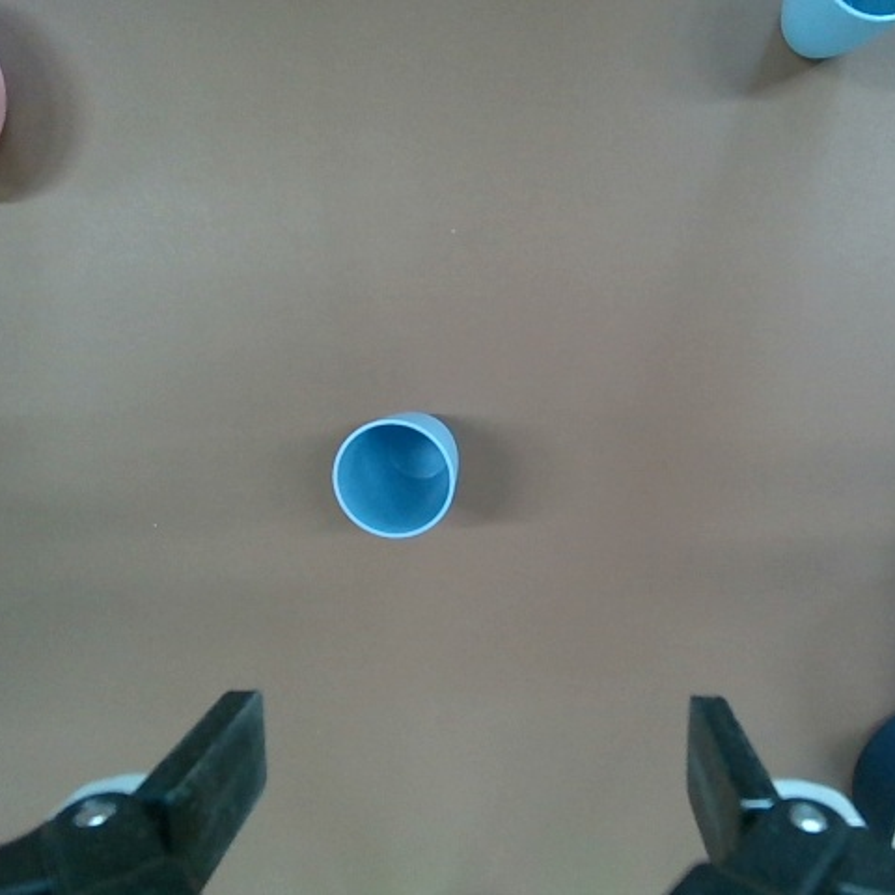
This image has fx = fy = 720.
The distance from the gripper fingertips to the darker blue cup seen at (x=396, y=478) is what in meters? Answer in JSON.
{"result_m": 0.405}
